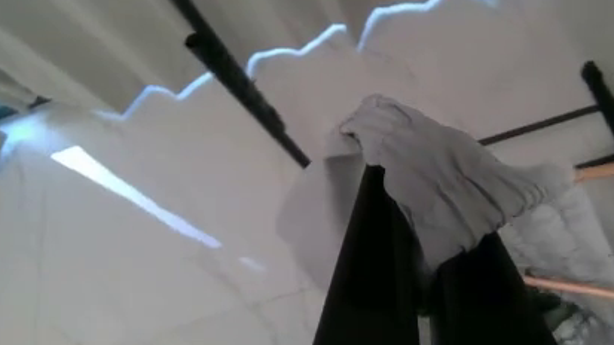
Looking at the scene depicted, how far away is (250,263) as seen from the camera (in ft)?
4.37

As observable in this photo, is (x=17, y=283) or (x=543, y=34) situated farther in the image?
(x=17, y=283)

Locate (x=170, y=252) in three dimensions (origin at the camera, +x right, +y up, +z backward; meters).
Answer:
(-0.382, -0.228, -1.431)

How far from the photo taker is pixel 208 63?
0.68 metres

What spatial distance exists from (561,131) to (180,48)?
3.643 feet

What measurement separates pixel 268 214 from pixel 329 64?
0.50 metres

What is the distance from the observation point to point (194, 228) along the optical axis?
1434 millimetres

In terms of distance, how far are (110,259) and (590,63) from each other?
145.2cm

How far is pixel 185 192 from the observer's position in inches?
58.70

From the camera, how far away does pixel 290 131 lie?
1449mm

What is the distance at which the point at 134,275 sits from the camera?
144.0cm

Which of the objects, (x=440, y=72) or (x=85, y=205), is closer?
(x=440, y=72)

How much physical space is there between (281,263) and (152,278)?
1.271 ft

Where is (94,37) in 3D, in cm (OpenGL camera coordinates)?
(-59.5, 38.2, -144.4)

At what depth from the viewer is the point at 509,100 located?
4.117 feet

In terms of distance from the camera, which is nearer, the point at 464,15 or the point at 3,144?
the point at 464,15

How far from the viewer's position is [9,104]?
1729 millimetres

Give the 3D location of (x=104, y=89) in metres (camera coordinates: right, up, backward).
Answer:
(-0.626, 0.259, -1.599)

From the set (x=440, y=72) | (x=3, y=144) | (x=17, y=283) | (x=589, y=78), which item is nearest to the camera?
(x=589, y=78)

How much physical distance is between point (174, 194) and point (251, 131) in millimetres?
297

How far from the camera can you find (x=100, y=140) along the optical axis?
1.68 metres

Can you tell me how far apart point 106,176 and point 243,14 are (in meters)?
0.68

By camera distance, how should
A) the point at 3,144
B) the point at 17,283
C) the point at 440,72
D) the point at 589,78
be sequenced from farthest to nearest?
the point at 3,144, the point at 17,283, the point at 440,72, the point at 589,78
